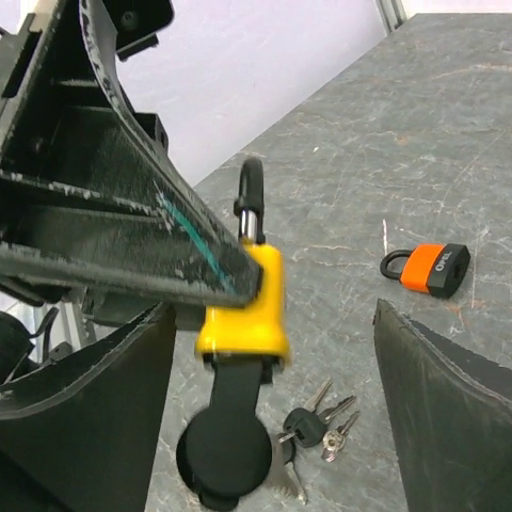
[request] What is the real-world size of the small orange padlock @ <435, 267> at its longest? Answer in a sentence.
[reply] My estimate is 7.2 centimetres.
